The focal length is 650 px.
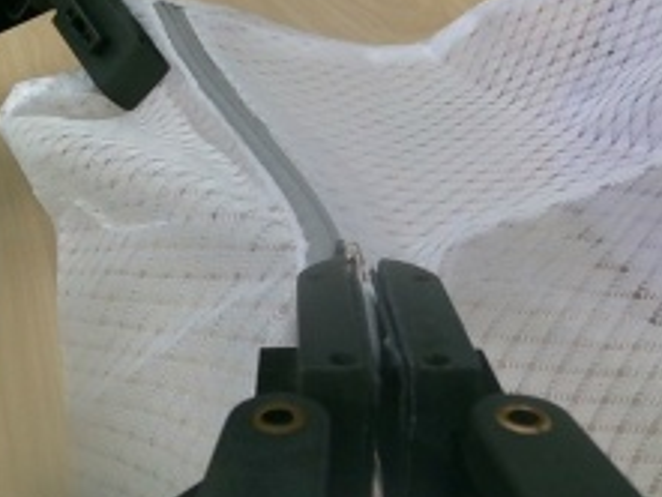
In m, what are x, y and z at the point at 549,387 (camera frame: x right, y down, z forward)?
(0.056, 0.036, 0.168)

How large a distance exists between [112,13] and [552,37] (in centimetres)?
15.9

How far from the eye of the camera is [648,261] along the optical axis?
190mm

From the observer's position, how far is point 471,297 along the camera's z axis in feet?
0.616

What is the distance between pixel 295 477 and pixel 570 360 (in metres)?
0.131

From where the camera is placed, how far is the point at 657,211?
0.194 m

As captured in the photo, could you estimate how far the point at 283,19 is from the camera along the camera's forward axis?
0.368m

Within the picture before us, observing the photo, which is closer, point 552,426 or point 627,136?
point 552,426

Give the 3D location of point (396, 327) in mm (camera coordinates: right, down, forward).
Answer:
(9, 10, 85)

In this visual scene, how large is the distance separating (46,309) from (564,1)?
23.1 centimetres

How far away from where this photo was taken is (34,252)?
0.915 ft

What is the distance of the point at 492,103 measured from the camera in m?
0.254

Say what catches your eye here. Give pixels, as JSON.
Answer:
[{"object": "zipper", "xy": [253, 142]}]

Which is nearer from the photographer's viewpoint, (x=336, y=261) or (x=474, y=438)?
(x=474, y=438)

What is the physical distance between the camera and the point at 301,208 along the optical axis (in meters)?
0.136

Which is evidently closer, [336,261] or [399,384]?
[399,384]

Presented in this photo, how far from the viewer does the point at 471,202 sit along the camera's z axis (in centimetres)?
21.2

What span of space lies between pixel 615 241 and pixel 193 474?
0.450 feet
